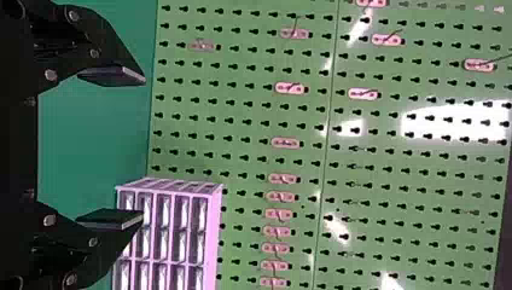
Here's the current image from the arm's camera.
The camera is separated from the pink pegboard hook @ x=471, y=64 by 69.4 centimeters.
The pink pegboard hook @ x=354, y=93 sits 71.5 centimeters from the camera.
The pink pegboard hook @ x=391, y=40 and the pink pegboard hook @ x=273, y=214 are 57.6 centimeters apart.
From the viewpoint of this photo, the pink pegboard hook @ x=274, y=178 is 72.8 centimeters away.
